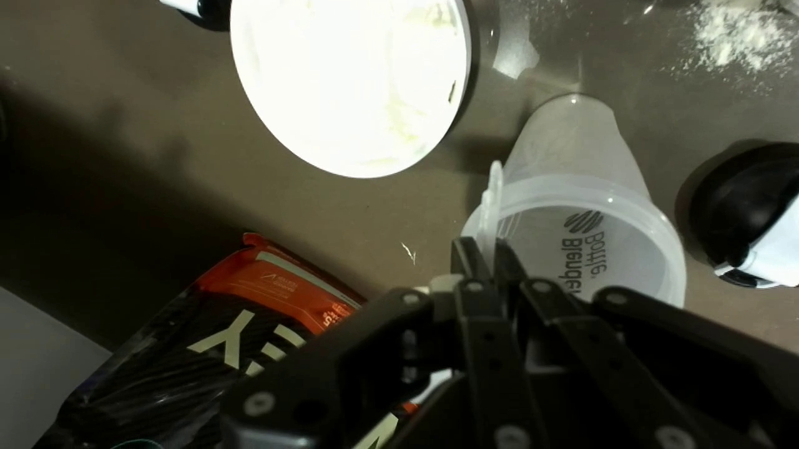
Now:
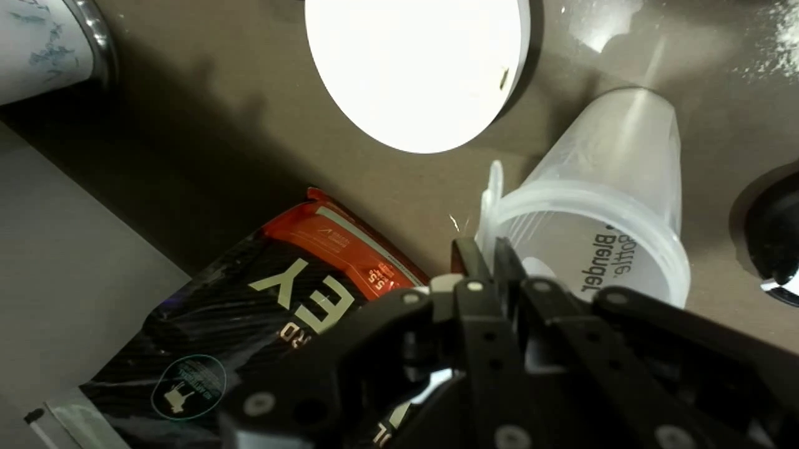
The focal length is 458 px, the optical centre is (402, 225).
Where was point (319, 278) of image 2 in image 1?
[269, 329]
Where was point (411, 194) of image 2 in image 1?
[359, 227]
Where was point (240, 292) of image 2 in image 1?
[177, 357]
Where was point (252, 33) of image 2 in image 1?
[168, 73]
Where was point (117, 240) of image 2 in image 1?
[15, 321]
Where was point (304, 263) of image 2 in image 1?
[250, 314]
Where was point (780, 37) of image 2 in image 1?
[698, 36]
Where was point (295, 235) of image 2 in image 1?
[235, 285]
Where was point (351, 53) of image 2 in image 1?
[285, 80]
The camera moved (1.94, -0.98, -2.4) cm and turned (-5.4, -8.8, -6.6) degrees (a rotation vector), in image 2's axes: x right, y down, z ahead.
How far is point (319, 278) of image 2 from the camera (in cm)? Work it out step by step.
Same point in image 1: (269, 329)
Lens distortion: small
Corrected for the turn = (269, 329) rotated by (5.4, 8.8, 6.6) degrees = (336, 271)
Disparity in x = 336 − 319 = 17 px
Pixels from centre = 336 − 402 = -66 px
Depth = (focal length × move right − pixels from centre × move ahead) / disparity = (458 × 1.94 − (-66) × (-2.4)) / 17 = (888.52 − 158.4) / 17 = 730.12 / 17 = 42.9 cm
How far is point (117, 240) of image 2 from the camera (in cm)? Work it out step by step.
Same point in image 1: (15, 321)
Lens distortion: small
Corrected for the turn = (15, 321) rotated by (5.4, 8.8, 6.6) degrees = (121, 233)
Disparity in y = 233 − 240 = -7 px, too small to triangulate
Depth ≈ 59.9 cm
